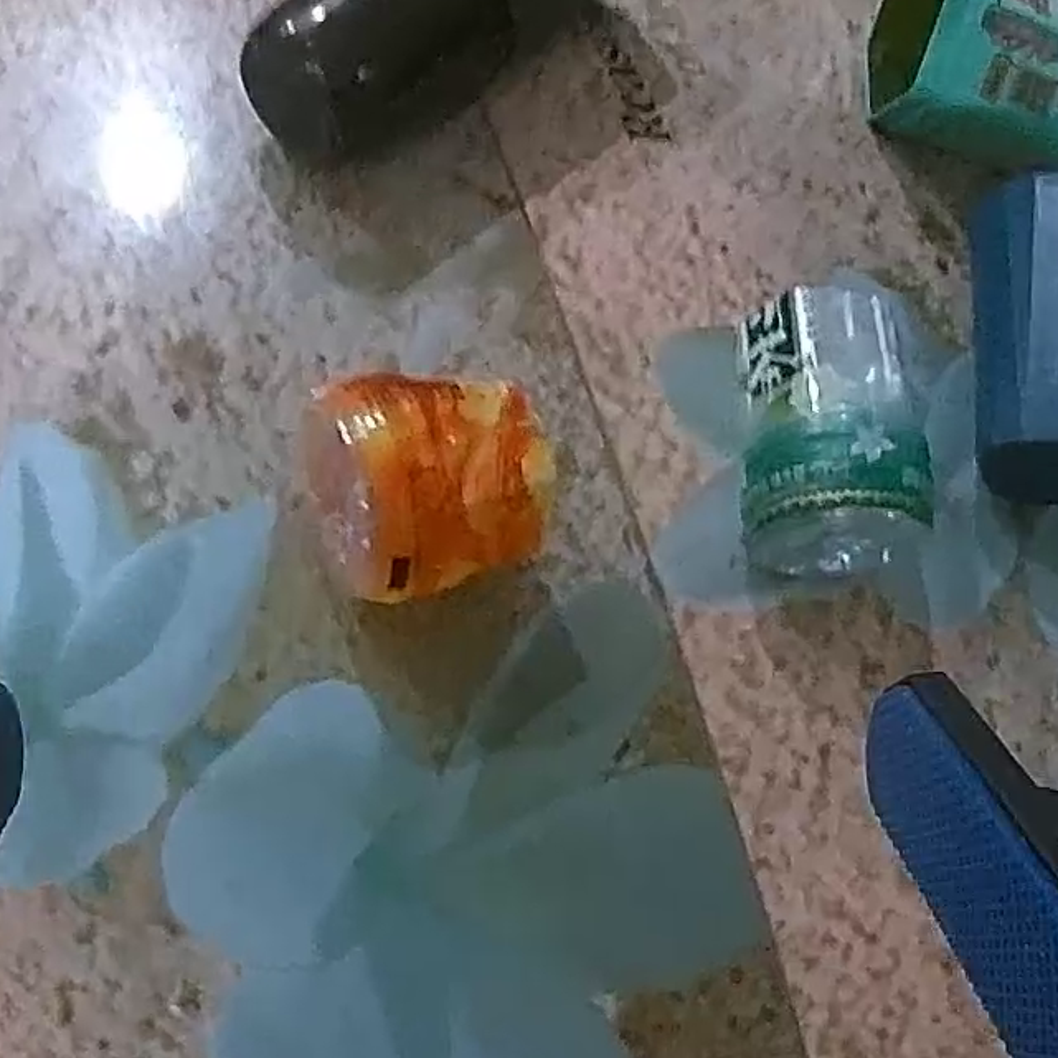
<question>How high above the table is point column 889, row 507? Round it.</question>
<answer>About 6 cm.</answer>
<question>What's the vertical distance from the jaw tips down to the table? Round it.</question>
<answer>About 18 cm.</answer>
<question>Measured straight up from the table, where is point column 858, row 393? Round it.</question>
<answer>About 6 cm.</answer>
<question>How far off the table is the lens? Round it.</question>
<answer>About 31 cm.</answer>
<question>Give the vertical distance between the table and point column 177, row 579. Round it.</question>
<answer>About 0 cm.</answer>
